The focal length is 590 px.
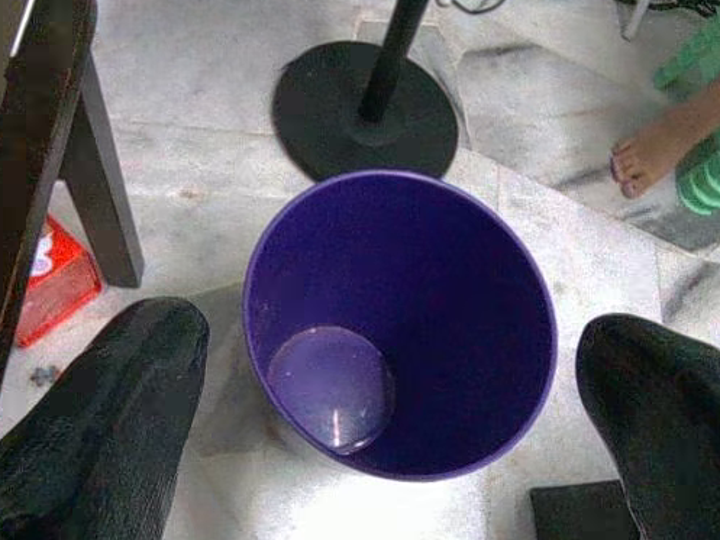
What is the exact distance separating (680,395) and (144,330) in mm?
72

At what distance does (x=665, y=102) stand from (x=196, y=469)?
3.429 ft

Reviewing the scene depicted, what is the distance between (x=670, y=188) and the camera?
3.434 feet

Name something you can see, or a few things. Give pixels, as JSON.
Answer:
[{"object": "bucket", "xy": [402, 322]}]

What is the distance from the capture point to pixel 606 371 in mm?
94

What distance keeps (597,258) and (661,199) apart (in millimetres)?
198

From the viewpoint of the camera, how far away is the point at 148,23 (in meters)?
0.889

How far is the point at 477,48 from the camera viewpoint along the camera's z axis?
3.430 ft

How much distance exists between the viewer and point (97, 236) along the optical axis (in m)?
0.608

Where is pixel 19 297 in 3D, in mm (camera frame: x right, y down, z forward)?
(-174, 14, 298)

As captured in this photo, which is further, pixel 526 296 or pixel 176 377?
pixel 526 296

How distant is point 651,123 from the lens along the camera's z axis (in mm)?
1008

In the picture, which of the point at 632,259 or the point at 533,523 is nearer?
the point at 533,523

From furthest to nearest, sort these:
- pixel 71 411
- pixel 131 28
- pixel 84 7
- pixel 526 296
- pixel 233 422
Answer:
pixel 131 28
pixel 233 422
pixel 526 296
pixel 84 7
pixel 71 411

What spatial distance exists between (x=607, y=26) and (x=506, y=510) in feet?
3.046

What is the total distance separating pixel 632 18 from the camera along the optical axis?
114.4 centimetres

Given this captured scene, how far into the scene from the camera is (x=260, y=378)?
42.3 cm

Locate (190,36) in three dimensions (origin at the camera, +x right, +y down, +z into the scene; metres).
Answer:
(-0.255, -0.349, 0.899)
